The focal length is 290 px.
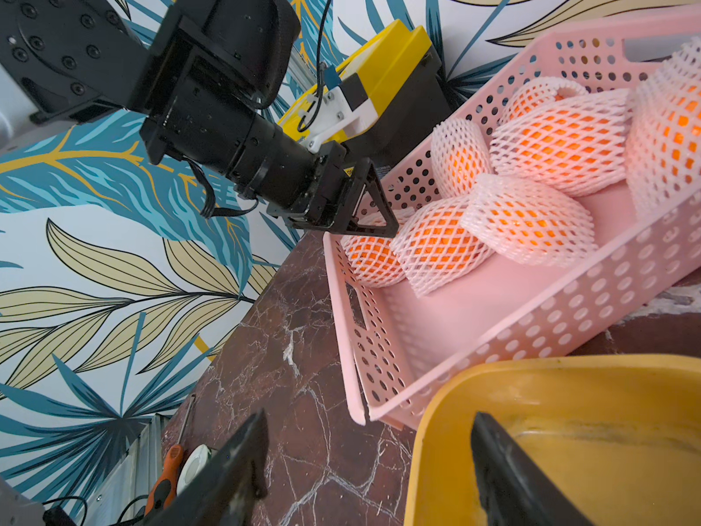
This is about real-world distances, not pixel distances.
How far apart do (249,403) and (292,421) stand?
0.360 feet

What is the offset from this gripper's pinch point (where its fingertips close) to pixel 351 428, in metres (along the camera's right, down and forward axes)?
(-0.004, 0.102, 0.197)

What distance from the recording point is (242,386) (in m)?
0.472

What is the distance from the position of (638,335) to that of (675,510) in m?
0.087

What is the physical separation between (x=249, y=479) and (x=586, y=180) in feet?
0.934

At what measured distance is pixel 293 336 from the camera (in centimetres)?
45.6

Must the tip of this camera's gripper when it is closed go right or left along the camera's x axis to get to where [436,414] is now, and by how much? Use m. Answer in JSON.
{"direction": "right", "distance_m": 0.045}

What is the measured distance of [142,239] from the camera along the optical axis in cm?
58.0

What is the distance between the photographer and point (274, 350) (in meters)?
0.472

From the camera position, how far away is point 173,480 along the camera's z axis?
0.423 m

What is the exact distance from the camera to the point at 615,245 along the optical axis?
148 millimetres

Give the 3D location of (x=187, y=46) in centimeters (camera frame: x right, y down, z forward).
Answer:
(-10.6, -13.2, 19.8)

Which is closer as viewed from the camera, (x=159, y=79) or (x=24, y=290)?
(x=159, y=79)

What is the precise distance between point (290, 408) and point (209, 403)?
0.731ft

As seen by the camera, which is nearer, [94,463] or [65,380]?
[65,380]

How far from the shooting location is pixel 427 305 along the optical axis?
12.24 inches

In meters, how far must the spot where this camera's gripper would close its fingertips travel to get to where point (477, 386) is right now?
0.101

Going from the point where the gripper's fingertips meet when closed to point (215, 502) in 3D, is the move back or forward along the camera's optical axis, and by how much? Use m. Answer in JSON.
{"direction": "back", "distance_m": 0.028}

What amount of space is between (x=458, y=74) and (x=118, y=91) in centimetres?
47.5

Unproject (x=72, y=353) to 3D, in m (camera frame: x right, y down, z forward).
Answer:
(-0.488, 0.148, 0.550)

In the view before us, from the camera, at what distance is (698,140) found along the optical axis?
164 millimetres

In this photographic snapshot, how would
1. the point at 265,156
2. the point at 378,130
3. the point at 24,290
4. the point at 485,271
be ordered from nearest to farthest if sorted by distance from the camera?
the point at 265,156, the point at 485,271, the point at 378,130, the point at 24,290

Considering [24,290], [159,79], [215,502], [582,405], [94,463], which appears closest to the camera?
[215,502]

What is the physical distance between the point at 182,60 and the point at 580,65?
0.363m

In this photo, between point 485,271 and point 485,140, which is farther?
point 485,140

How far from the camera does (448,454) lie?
17.5cm

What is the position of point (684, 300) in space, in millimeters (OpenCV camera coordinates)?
(211, 22, 174)
